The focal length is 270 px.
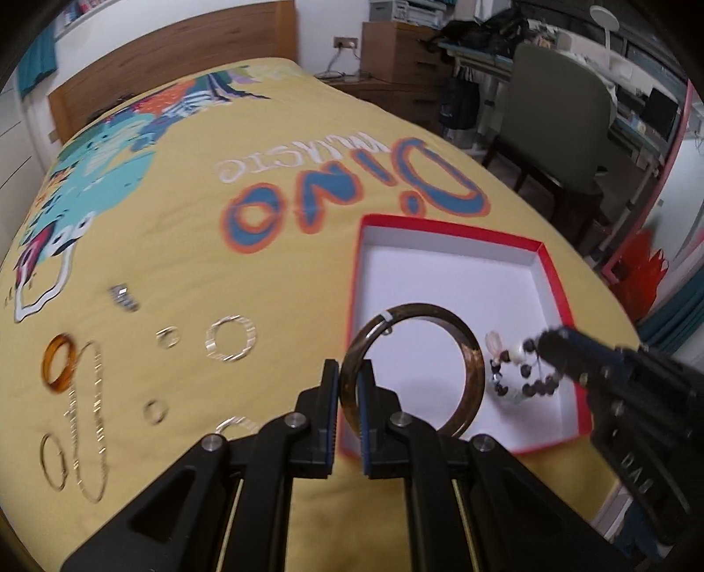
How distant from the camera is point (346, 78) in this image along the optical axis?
1.241 meters

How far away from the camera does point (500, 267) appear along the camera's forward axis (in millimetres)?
261

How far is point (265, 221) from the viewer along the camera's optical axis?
0.288 meters

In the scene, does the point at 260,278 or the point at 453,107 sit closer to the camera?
the point at 260,278

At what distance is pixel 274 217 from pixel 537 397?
1.071ft

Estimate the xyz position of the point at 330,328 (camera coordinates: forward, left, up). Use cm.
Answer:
(22.1, 1.5, -2.6)

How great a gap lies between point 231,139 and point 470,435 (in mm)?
606

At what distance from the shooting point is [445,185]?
1.118ft

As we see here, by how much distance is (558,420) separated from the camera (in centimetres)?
16.8

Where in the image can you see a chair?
(559, 123)

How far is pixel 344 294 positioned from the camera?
0.785ft

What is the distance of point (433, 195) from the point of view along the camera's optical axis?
0.320 metres

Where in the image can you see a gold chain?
[89,422]

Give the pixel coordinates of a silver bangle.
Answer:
(231, 339)

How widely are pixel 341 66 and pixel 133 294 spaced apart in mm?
1864

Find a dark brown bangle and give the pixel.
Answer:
(466, 352)

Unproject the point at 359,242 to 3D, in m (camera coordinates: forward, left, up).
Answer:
(0.229, -0.009, 0.047)

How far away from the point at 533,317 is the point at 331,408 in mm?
240

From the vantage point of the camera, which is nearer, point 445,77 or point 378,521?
point 378,521

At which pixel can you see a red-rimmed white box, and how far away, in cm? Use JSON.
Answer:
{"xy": [453, 281], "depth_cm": 25.0}

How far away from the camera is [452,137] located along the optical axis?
1544 millimetres

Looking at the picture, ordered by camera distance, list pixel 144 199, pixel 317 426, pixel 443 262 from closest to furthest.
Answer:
1. pixel 317 426
2. pixel 443 262
3. pixel 144 199

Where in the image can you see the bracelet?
(528, 378)
